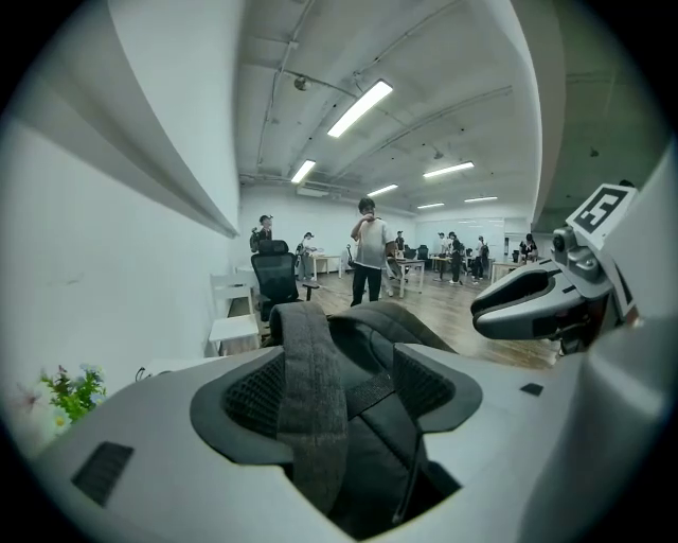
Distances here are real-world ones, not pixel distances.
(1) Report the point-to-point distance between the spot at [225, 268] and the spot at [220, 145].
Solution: 2.18 meters
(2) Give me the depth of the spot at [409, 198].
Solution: 6.50 meters
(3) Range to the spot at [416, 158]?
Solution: 4.01 meters
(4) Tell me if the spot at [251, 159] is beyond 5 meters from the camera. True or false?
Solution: false
